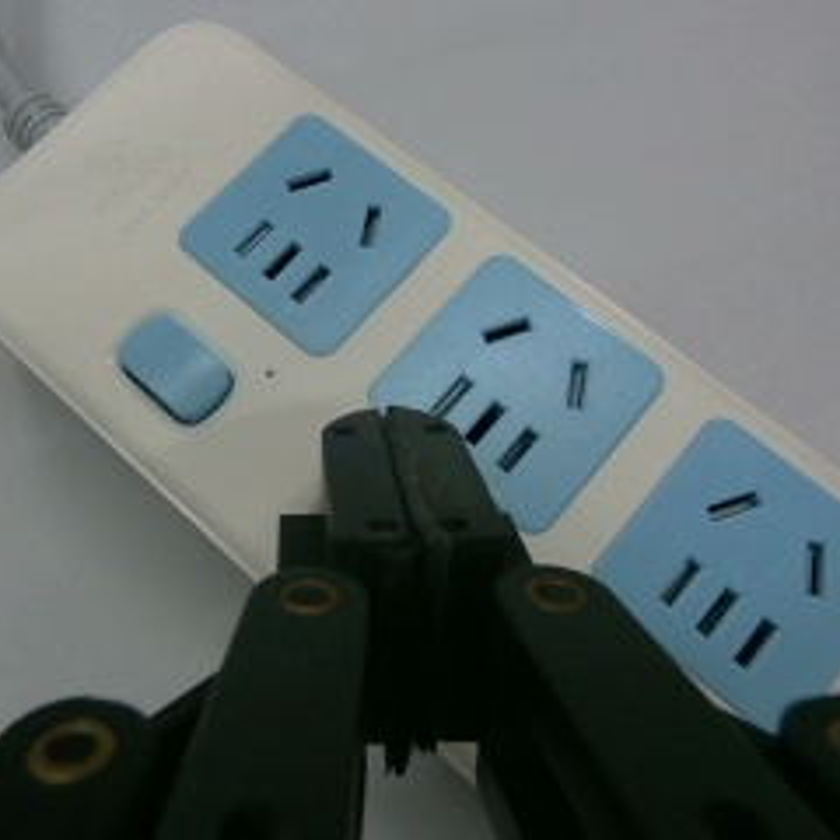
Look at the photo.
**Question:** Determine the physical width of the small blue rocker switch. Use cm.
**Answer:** 1.2 cm.

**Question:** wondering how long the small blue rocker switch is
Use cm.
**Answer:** 1.8 cm.

